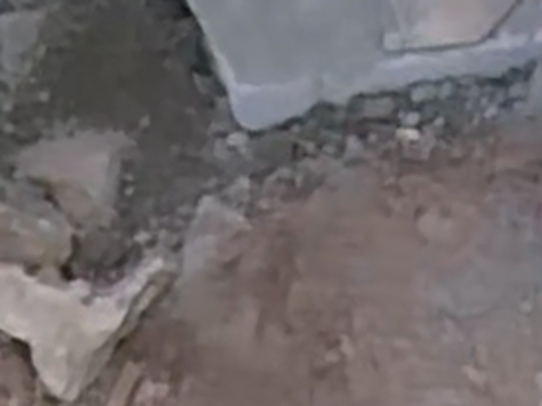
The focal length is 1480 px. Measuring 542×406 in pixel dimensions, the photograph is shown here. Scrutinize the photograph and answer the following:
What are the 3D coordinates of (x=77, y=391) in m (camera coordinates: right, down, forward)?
(-0.142, 0.138, 1.104)

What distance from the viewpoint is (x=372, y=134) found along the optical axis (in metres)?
1.10

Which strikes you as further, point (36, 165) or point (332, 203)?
point (36, 165)

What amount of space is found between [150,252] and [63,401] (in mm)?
131

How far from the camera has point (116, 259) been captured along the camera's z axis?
1.15 meters

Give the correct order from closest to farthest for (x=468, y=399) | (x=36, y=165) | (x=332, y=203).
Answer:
1. (x=468, y=399)
2. (x=332, y=203)
3. (x=36, y=165)

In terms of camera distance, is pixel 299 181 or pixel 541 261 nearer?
pixel 541 261

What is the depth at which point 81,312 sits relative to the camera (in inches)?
42.99

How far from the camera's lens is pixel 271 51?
1097mm

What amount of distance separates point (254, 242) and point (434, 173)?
14.4 centimetres

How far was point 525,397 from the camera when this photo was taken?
0.92 meters

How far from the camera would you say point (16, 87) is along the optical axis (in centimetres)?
121.4

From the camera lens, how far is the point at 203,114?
118.0 centimetres

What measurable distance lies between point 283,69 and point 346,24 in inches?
2.28

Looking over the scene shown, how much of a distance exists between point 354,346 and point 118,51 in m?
0.38

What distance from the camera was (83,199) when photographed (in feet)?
3.84

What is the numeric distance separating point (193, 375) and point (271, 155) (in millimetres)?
181

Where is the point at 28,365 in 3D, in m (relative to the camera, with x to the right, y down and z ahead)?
(-0.181, 0.121, 1.123)

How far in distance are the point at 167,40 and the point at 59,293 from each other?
0.814ft

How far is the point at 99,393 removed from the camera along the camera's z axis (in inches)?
43.47

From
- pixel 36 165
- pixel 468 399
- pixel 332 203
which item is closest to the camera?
pixel 468 399

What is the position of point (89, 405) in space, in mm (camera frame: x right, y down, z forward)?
(-133, 148, 1104)
